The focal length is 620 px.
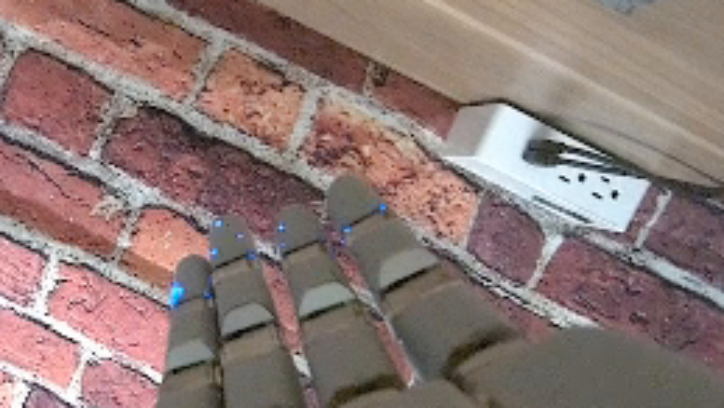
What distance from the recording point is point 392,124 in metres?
0.59

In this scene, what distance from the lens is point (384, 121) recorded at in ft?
1.92

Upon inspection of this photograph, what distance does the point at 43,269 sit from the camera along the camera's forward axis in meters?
0.46

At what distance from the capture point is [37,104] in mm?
465

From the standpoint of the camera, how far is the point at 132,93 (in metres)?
0.50

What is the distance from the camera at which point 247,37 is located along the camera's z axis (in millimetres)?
544

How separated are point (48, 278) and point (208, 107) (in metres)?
0.19

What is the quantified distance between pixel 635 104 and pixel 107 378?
423 mm

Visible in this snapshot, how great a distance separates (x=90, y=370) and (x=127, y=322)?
5.9 cm

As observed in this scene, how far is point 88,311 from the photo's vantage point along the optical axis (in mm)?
473

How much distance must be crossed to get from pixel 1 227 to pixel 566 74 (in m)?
0.41

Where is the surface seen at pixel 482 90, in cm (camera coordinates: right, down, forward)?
(8.5, -7.9, 56.1)

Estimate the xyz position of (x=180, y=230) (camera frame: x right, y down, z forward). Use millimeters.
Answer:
(-148, 19, 497)

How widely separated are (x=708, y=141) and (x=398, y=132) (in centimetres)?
21.0

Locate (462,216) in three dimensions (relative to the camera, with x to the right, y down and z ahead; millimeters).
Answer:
(83, 14, 628)

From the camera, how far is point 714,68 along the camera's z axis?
0.38 metres

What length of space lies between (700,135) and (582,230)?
0.686 ft

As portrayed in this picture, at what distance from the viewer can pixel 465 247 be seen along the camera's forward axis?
0.63 metres
